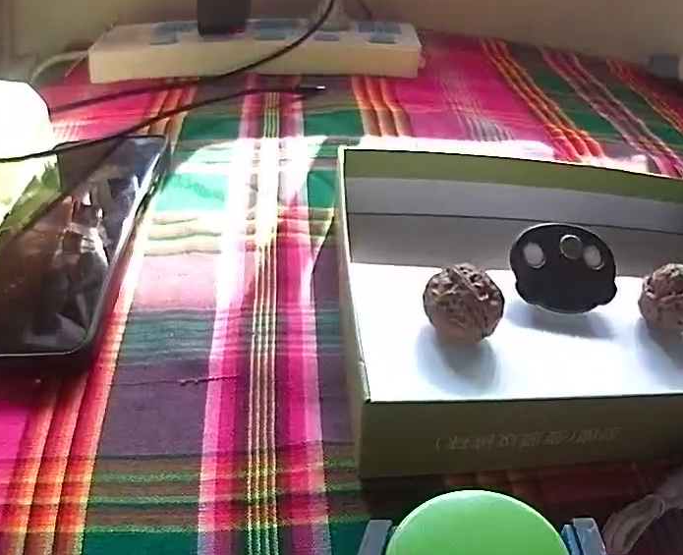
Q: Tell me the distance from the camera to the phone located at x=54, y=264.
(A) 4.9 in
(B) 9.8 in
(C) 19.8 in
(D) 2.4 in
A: B
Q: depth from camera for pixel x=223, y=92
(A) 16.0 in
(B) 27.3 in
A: A
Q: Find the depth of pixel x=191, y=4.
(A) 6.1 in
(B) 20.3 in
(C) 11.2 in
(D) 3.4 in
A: B
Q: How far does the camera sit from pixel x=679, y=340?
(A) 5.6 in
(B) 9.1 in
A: B
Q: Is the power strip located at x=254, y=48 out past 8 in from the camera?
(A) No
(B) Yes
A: B
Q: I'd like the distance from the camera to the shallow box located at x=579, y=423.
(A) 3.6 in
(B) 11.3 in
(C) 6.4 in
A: C
